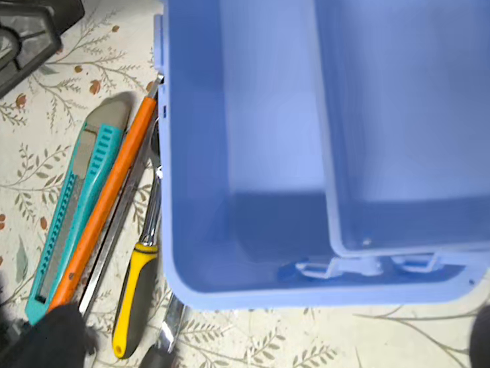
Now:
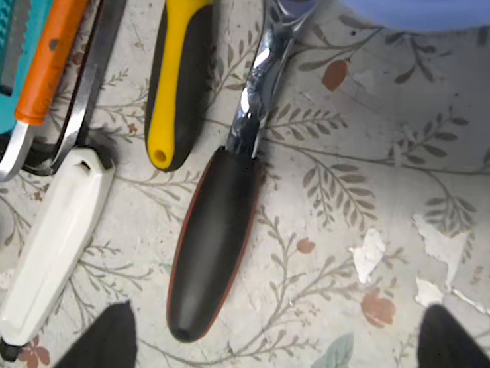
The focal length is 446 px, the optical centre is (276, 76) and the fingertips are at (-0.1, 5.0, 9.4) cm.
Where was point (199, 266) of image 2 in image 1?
out of view
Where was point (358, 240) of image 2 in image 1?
out of view
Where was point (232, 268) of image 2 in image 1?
out of view
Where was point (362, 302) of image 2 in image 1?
out of view
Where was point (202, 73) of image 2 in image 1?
[149, 297]
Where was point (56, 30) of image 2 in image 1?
[73, 267]
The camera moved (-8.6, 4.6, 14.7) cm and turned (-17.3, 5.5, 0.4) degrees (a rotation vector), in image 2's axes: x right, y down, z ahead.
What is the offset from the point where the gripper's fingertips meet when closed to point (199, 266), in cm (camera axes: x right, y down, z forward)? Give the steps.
In image 1: out of view, so can't triangulate
Depth by eye: about 15.6 cm
Right of the camera: about -2.7 cm
Down from the camera: about 6.2 cm
Offset = (right, down, depth) - fingertips = (-2.7, 6.2, 15.6) - (-0.1, 5.0, 9.4) = (-2.6, 1.2, 6.2) cm
Between the fingers? no
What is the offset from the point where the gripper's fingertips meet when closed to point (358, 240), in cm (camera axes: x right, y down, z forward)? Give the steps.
In image 1: out of view, so can't triangulate
Depth by eye: about 16.1 cm
Right of the camera: about 3.0 cm
Down from the camera: about 5.6 cm
Offset = (right, down, depth) - fingertips = (3.0, 5.6, 16.1) - (-0.1, 5.0, 9.4) = (3.1, 0.6, 6.7) cm
Between the fingers? no
